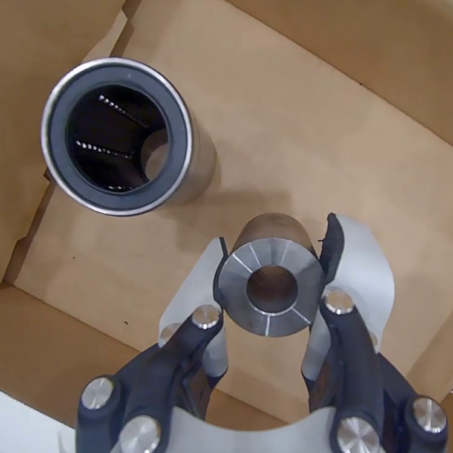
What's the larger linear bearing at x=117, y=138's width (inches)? 2.0 inches wide.
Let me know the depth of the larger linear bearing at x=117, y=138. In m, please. Approximately 0.129 meters.
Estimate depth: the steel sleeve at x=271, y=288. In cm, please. It's 10.8 centimeters away.
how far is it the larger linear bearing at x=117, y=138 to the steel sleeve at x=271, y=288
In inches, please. ~3.8 inches
